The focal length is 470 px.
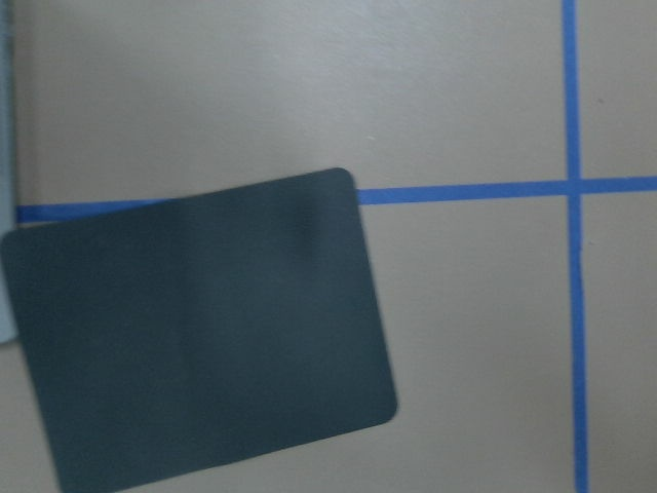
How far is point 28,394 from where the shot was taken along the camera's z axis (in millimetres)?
277

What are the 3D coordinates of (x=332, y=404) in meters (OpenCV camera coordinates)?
(0.002, 0.100, 0.296)

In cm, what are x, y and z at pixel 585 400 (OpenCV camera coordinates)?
(17.1, 10.4, 31.5)

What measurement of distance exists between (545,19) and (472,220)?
5.53 inches

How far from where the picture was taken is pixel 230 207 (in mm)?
288

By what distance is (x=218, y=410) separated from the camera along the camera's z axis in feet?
0.947

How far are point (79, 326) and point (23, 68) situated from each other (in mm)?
154

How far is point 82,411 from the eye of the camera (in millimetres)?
280

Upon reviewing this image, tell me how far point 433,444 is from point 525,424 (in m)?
0.063

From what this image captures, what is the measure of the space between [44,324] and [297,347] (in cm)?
14.9

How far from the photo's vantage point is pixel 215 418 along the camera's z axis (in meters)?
0.289

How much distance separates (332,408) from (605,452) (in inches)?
7.44

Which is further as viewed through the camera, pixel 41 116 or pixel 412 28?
pixel 412 28

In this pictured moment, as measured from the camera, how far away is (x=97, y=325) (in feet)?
0.918

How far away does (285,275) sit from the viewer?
0.957ft

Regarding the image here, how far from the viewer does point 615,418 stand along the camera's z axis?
0.318m

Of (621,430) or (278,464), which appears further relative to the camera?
(621,430)

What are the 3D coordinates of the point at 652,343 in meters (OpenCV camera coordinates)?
(0.219, 0.067, 0.320)

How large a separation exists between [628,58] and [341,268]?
0.238 metres

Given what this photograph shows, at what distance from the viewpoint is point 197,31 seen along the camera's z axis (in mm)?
284

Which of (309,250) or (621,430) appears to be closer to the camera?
(309,250)
